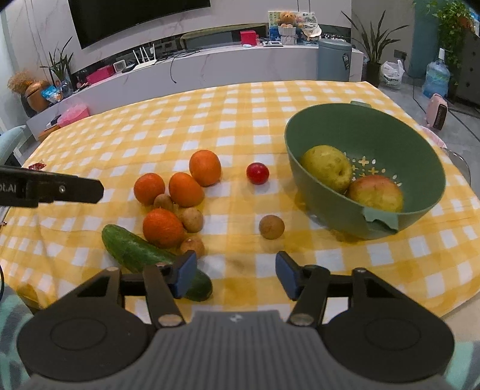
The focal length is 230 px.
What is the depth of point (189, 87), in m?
1.63
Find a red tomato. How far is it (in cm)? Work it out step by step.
Pixel: (257, 173)
Opposite edges: (246, 173), (269, 173)
Size in pixels = 269 − 246 = 23 px
Physical size ≈ 3.1 cm
Depth = focal length × physical size ÷ size in pixels = 230 × 3.1 ÷ 23 = 31.0 cm
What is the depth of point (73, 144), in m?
0.49
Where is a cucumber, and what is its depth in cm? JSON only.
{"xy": [135, 249], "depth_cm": 21.1}
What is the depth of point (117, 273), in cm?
8.1
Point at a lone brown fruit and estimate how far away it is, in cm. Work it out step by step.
Pixel: (271, 227)
Opposite edges: (258, 227), (285, 227)
Size in pixels = 285 − 258 = 27 px
Physical size ≈ 2.8 cm
Depth = focal length × physical size ÷ size in pixels = 230 × 2.8 ÷ 27 = 23.9 cm
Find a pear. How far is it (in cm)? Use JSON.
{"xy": [327, 168], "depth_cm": 22.2}
